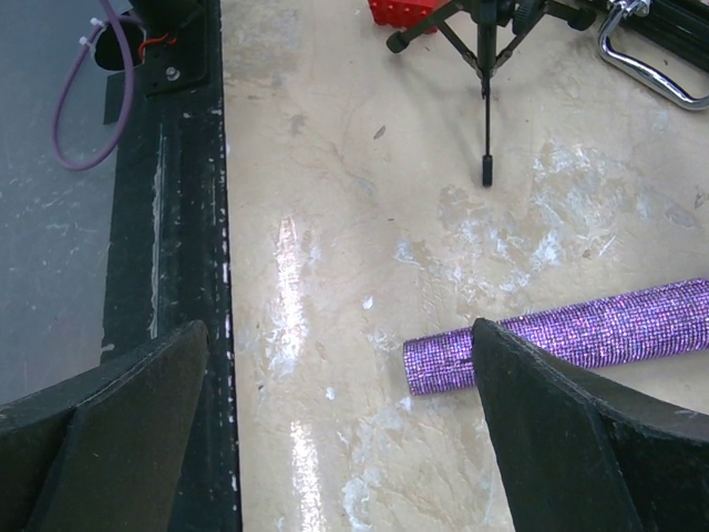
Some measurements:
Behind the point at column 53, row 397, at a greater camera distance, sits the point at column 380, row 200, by 301 millimeters.
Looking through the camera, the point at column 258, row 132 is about 440 millimeters away.
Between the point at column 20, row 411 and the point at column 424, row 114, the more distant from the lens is the point at column 424, row 114.
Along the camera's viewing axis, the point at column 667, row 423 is 71 millimeters out.
